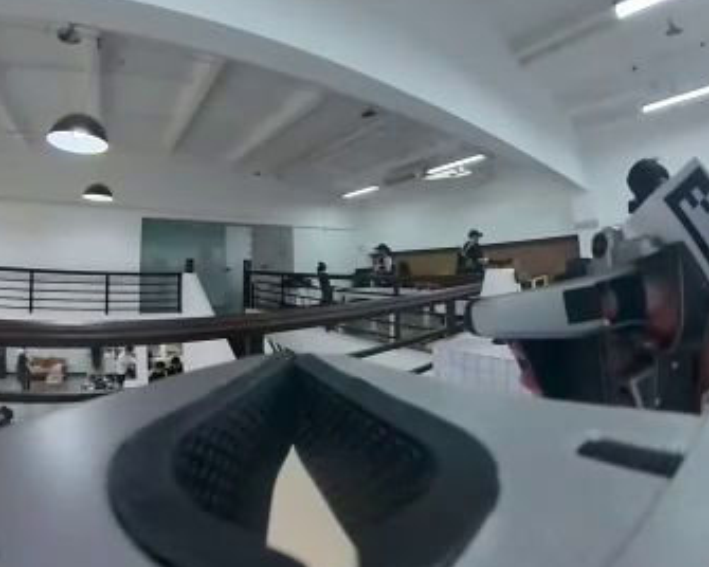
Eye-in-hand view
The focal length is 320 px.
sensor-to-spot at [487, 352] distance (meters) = 1.46
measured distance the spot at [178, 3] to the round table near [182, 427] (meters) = Round table not found.
